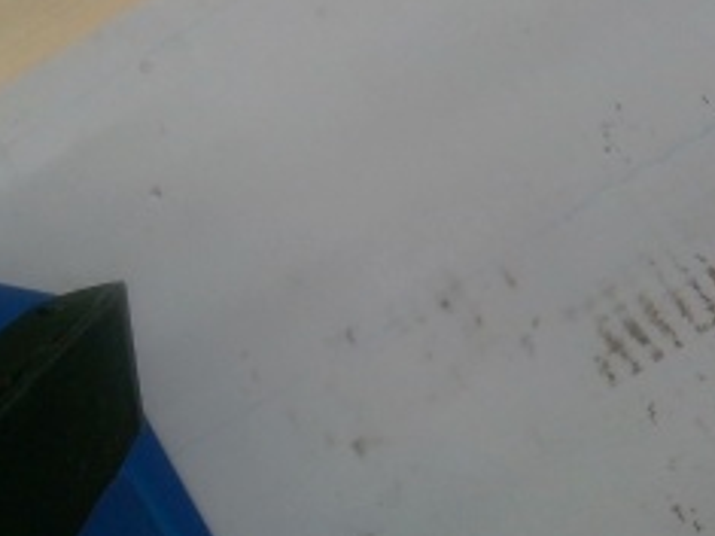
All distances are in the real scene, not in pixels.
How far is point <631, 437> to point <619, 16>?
~20.0 cm

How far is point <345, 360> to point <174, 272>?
~9.4 cm

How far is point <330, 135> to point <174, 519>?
~18.9 cm

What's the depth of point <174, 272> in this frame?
~32.2 cm

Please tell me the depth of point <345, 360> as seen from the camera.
~31.0 cm

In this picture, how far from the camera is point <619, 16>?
~31.6 cm

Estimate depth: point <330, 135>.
~32.3 cm

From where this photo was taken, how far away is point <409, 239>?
~31.3 cm

